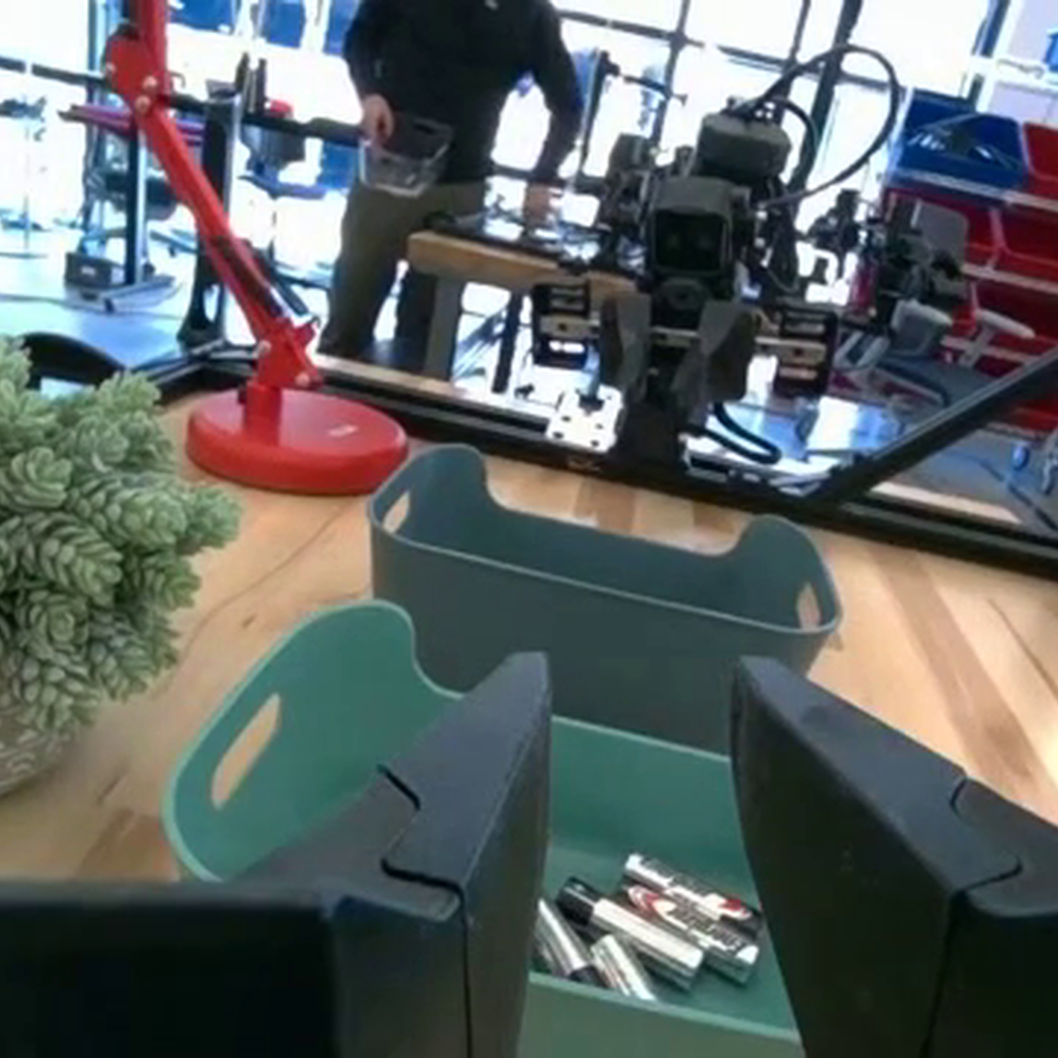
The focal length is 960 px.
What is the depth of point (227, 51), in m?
3.049
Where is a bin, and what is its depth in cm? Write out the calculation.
Pixel: (648, 615)
Edges: (371, 549), (818, 651)
Apparent span = sqrt((818 - 371)**2 + (651 - 549)**2) = 458 px
Real span ~ 18.6 cm
Distance = focal length * real span / apparent span = 960 * 18.6 / 458 = 39.0 cm
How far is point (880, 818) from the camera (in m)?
0.068
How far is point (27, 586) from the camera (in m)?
0.285
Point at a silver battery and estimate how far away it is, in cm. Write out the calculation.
Pixel: (674, 956)
Edges: (563, 888), (697, 972)
Apparent span = sqrt((697 - 563)**2 + (972 - 888)**2) = 158 px
Real span ~ 4.8 cm
Distance = focal length * real span / apparent span = 960 * 4.8 / 158 = 29.2 cm
